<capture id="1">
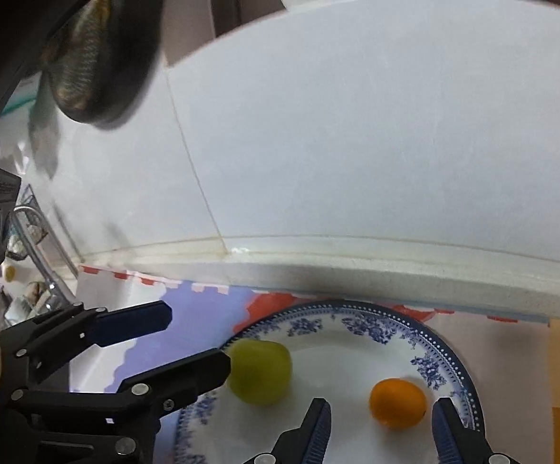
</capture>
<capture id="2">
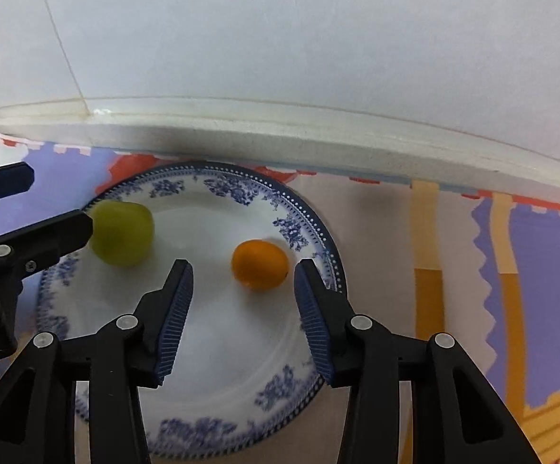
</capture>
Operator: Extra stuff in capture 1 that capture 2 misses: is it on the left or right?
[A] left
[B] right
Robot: [A]
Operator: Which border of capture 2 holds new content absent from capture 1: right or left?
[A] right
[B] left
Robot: [A]
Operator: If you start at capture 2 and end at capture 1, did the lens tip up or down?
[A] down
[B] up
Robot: [B]
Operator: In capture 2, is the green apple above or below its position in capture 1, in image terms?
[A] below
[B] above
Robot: [B]
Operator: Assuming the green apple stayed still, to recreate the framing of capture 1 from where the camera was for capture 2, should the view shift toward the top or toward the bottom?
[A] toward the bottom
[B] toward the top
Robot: [B]
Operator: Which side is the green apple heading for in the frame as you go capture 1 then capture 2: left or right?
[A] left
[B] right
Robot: [A]
